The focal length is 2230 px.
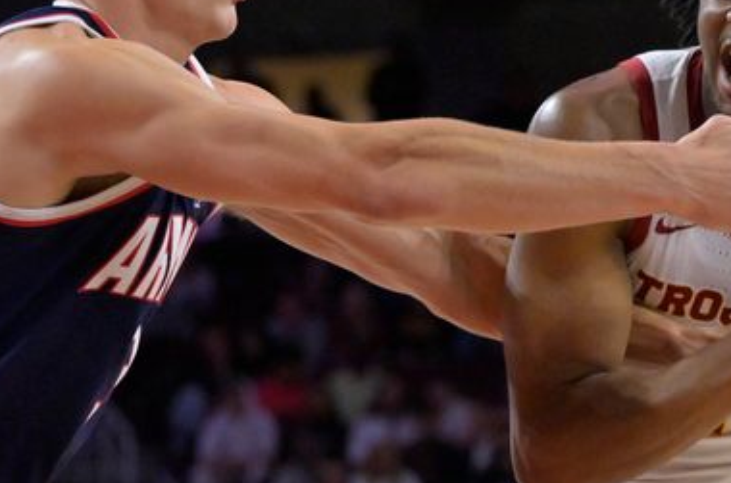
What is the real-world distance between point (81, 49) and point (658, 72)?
1.42m

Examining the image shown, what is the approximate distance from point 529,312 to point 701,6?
0.72 m

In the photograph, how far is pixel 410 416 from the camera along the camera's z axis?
1463 centimetres

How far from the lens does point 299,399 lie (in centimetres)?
1500

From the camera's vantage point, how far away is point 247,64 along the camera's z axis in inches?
759

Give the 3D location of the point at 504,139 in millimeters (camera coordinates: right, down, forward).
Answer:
(216, -158, 3452)

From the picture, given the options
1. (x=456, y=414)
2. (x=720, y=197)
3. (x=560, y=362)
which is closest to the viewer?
(x=720, y=197)

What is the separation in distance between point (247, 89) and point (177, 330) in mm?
12122

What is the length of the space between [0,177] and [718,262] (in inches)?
59.7

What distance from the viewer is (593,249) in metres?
4.18

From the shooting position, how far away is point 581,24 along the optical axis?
62.7 feet

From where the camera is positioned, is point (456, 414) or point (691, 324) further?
point (456, 414)

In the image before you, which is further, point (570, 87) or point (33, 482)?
point (570, 87)

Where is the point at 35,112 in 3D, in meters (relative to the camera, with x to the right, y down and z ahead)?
(-0.51, -0.20, 3.45)

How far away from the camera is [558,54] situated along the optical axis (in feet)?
62.8

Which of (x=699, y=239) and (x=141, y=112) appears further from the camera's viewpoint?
(x=699, y=239)

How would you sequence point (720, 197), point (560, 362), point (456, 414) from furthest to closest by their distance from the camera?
point (456, 414) → point (560, 362) → point (720, 197)

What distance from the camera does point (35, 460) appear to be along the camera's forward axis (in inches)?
143

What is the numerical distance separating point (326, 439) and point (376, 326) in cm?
129

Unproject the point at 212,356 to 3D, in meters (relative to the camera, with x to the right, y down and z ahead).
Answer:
(-1.06, 0.80, 15.55)

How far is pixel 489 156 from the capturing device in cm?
343

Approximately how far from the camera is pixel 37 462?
143 inches

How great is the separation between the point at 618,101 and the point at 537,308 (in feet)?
1.63
